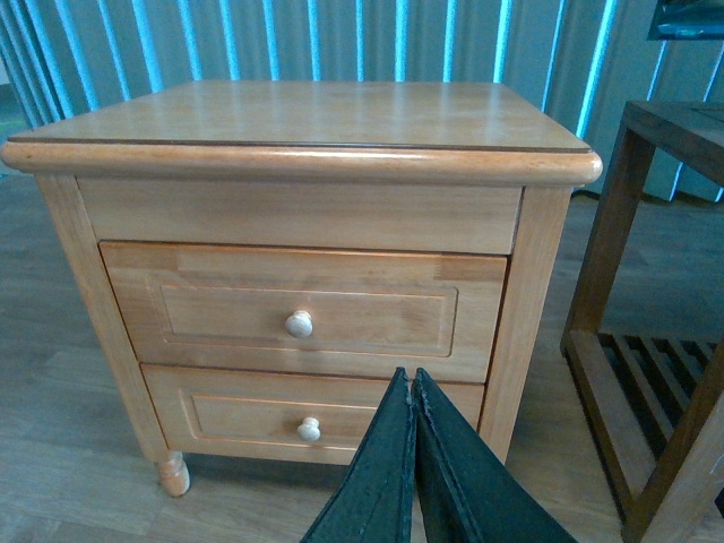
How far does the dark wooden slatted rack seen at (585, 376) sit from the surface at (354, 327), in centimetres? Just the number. 51.3
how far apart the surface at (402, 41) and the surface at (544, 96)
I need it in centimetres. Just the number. 51.0
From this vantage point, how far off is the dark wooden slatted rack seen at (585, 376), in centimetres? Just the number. 75.5
